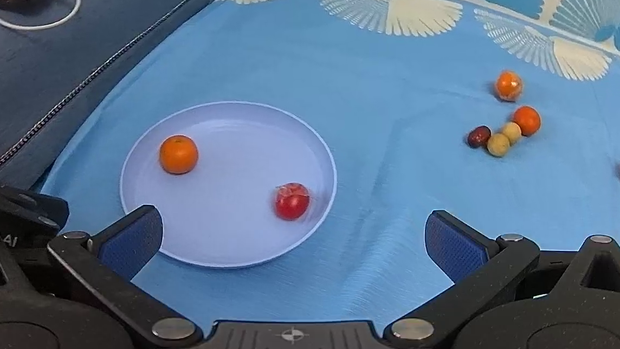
Which side edge, left or right, would the orange at (178, 154) leave the frame through if it took the shortest horizontal path out?
left
Which half of the photo could be discarded by mistake without losing the orange at (178, 154), left or right?
right
